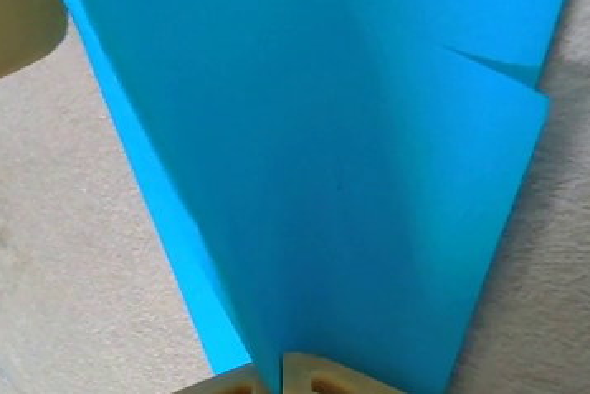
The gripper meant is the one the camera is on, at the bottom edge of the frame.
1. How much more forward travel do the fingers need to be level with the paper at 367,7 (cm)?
1.0 centimeters
